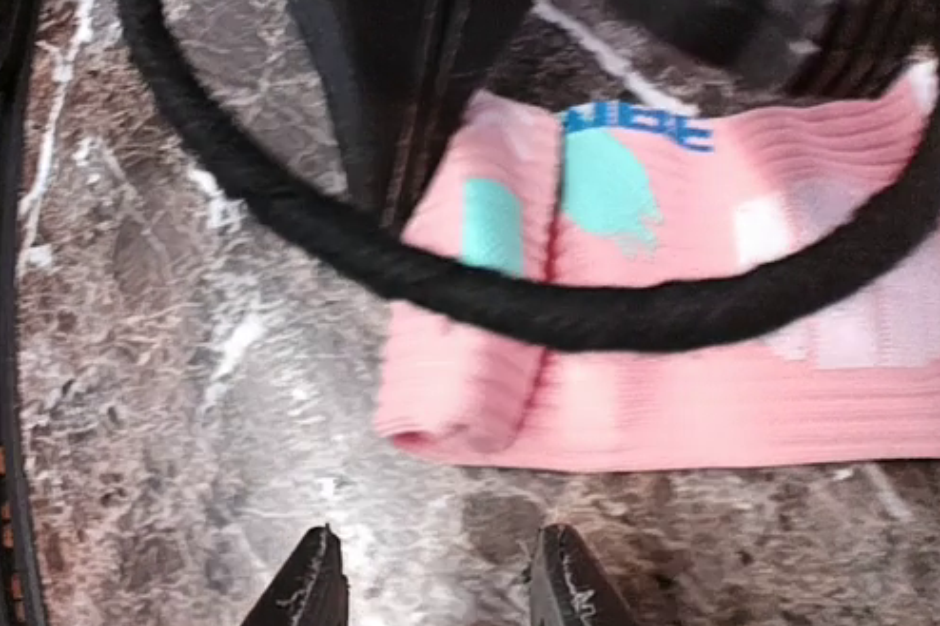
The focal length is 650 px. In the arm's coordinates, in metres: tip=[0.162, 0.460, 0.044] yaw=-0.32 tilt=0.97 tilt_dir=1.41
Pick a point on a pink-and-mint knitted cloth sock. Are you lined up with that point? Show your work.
Pink-and-mint knitted cloth sock: pixel (939, 366)
Spot straight below the gripper: (477, 555)
Gap right in the picture ≈ 0.099 m
Gap up in the picture ≈ 0.024 m
Picture right, in the arm's axes = (cos(yaw), sin(yaw)) = (cos(-0.32), sin(-0.32)) = (0.949, -0.315)
Picture up, in the arm's axes = (-sin(yaw), cos(yaw)) = (0.315, 0.949)
Move = gap right × picture right + gap up × picture up = 0.099 × (0.949, -0.315) + 0.024 × (0.315, 0.949) = (0.102, -0.008) m
Target = tip + move = (0.162, 0.460) + (0.102, -0.008) = (0.264, 0.452) m
Length of the move = √(0.102² + (-0.008)²) = 0.102 m
Lined up (within 0.02 m)? 0.102 ≥ 0.02, so no
